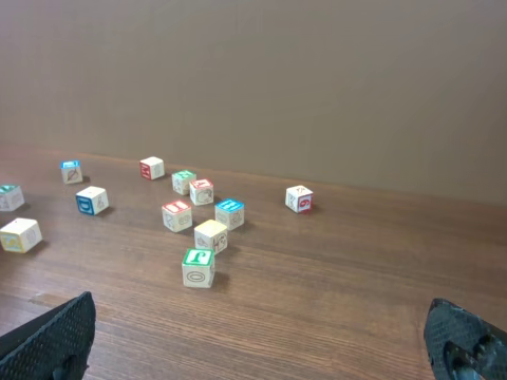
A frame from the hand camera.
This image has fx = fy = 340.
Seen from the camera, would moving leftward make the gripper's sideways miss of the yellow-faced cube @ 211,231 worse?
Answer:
No.
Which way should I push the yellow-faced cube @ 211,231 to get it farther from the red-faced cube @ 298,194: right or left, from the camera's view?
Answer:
Left.
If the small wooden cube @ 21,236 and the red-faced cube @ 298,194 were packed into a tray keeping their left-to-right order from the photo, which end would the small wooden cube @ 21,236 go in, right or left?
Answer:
Left.
